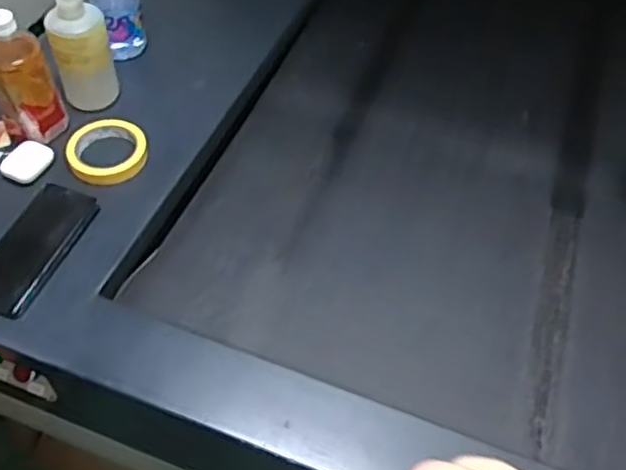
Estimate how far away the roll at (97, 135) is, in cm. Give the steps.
Endpoints: (64, 151), (148, 151)
Real span ≈ 11.0 cm
Span in pixels = 148 − 64 = 84 px
Focal length ≈ 640 px
Depth = focal length × real span / span in pixels = 640 × 11.0 / 84 = 83.8 cm
